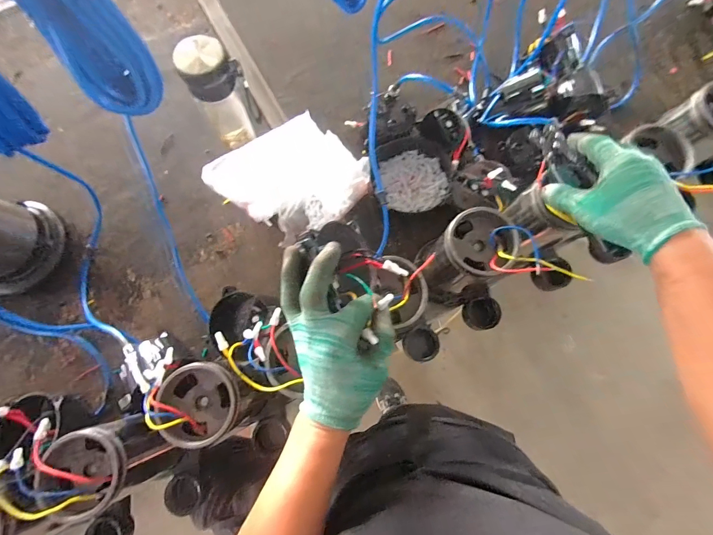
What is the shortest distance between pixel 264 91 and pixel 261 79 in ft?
0.099

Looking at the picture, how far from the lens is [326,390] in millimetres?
313

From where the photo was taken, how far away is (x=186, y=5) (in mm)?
730

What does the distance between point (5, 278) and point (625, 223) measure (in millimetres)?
834

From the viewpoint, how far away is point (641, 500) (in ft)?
3.503

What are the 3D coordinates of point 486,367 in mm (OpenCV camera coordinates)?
(499, 386, 1308)

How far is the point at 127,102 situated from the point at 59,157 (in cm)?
46.7

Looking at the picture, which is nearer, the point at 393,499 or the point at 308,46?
the point at 393,499

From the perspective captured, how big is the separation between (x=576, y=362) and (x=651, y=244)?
43.24 inches

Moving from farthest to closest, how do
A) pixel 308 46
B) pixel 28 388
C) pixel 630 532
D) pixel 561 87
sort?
1. pixel 630 532
2. pixel 308 46
3. pixel 561 87
4. pixel 28 388

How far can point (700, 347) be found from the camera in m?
0.305

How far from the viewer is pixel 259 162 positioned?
0.587 m

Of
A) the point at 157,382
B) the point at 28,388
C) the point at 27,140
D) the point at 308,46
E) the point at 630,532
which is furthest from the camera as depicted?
the point at 630,532

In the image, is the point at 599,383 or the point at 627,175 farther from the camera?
the point at 599,383

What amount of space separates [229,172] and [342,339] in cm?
40.4

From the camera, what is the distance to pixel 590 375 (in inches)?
46.96

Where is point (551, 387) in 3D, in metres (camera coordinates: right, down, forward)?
(0.712, 0.443, 1.249)

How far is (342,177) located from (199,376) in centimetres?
38.4

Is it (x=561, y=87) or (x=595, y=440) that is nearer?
(x=561, y=87)

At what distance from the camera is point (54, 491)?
35.5cm

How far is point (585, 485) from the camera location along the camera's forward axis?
1142mm

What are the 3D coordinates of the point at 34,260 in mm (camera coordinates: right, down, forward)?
(-524, -10, 544)

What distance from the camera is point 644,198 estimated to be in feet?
1.074
